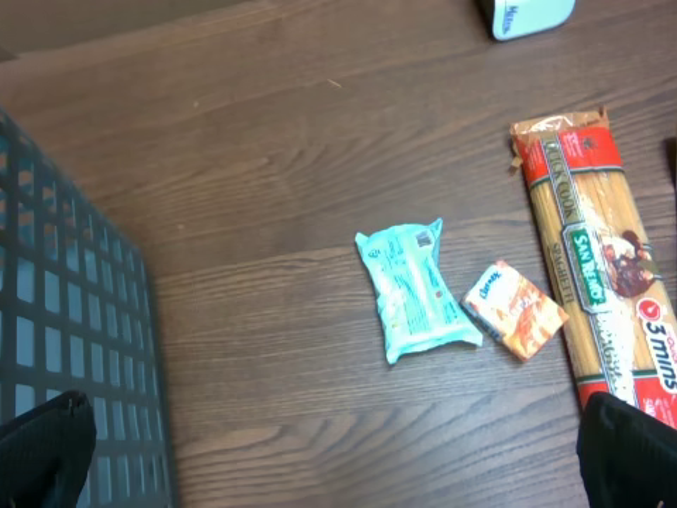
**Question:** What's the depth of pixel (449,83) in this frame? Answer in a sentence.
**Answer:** The camera sees pixel (449,83) at a depth of 20.3 inches.

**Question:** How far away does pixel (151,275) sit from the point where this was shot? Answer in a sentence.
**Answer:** The range from the camera to pixel (151,275) is 18.9 inches.

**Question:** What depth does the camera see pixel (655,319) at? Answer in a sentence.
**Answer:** Pixel (655,319) sits 14.3 inches from the camera.

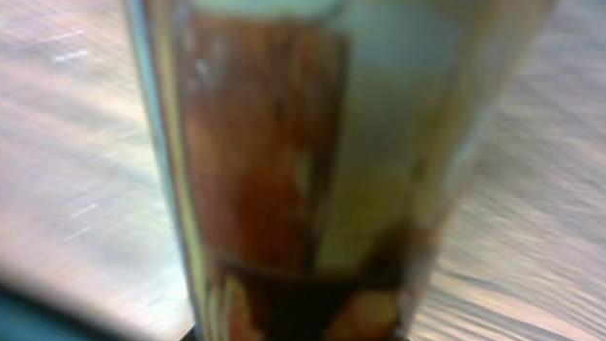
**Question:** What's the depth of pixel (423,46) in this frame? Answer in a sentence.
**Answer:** The camera sees pixel (423,46) at a depth of 2.9 inches.

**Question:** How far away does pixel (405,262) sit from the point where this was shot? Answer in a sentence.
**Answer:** The range from the camera to pixel (405,262) is 4.7 inches.

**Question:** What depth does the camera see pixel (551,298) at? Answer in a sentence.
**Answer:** Pixel (551,298) sits 4.4 inches from the camera.

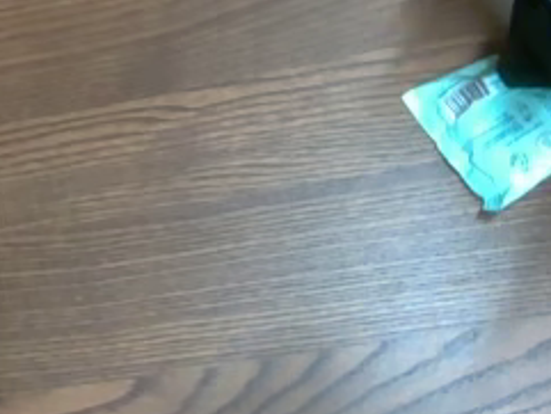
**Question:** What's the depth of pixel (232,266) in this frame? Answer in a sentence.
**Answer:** The camera sees pixel (232,266) at a depth of 16.6 inches.

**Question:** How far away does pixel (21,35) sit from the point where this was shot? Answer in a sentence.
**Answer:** The range from the camera to pixel (21,35) is 18.3 inches.

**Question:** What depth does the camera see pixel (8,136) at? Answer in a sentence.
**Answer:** Pixel (8,136) sits 17.7 inches from the camera.

